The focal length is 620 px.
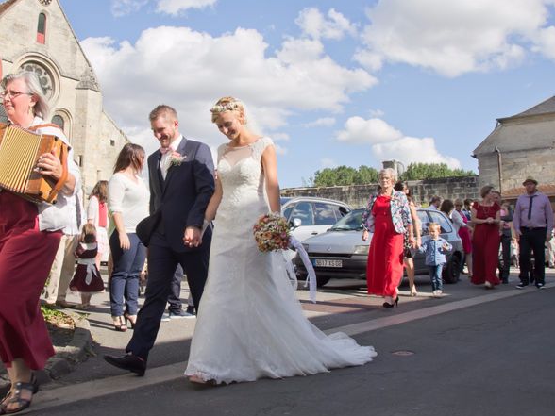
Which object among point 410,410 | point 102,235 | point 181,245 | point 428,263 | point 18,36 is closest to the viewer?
point 410,410

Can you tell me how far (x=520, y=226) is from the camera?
494 inches

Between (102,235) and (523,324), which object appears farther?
(102,235)

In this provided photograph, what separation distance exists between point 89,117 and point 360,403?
39468 millimetres

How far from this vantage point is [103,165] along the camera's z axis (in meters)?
41.8

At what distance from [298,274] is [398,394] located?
832 centimetres

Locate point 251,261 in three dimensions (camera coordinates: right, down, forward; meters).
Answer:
(-0.20, 0.42, 4.83)

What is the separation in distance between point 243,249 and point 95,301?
19.3 feet

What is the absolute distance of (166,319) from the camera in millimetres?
7804

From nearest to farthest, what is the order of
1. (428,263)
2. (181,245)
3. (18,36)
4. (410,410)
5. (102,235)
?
(410,410), (181,245), (102,235), (428,263), (18,36)

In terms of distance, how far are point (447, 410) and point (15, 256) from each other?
2797 mm

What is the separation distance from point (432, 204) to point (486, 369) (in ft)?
35.9

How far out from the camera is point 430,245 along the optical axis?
11145 mm

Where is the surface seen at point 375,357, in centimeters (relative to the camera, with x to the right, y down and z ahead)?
(85, 131, 543)

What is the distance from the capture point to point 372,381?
14.9ft

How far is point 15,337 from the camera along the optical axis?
3890 mm

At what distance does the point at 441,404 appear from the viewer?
3860mm

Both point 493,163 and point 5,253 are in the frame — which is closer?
point 5,253

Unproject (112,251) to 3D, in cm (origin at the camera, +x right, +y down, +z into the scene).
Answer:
(-188, 50, 708)

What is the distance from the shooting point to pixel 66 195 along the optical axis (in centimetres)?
414

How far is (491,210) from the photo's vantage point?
12688 mm

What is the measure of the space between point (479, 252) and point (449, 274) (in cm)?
96

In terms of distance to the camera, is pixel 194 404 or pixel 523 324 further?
pixel 523 324
